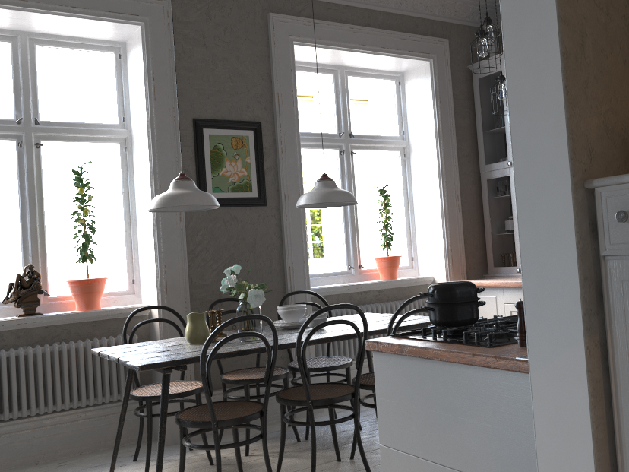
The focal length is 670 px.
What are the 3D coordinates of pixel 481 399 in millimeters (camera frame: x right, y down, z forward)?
(470, 460, 1887)

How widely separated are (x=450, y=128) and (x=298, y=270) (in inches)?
76.9

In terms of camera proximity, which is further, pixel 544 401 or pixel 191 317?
pixel 191 317

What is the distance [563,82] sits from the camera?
1.54m

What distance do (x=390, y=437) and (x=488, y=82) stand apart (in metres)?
4.27

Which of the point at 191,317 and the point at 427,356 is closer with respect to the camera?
the point at 427,356

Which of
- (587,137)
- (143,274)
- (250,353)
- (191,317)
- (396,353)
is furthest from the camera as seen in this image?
(143,274)

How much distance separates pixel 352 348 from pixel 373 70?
2444 mm

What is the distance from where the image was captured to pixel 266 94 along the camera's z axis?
4.96 meters

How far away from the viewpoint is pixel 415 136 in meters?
6.00

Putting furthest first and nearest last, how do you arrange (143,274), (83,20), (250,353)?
(143,274) → (83,20) → (250,353)

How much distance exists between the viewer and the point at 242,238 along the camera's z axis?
15.7 ft

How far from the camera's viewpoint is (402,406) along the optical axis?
7.22 feet

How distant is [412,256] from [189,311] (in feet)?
7.63

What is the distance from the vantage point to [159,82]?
4.53m

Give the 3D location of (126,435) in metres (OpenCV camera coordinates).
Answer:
(-1.24, 1.32, 4.50)

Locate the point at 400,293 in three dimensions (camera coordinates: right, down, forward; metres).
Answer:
(0.74, 0.49, 5.76)

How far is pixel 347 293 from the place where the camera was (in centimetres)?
548

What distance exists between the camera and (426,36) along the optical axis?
5747 mm

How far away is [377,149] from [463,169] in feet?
2.54

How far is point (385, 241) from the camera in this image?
5.79 meters

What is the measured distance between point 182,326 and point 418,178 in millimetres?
2588

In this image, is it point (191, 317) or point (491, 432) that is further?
point (191, 317)
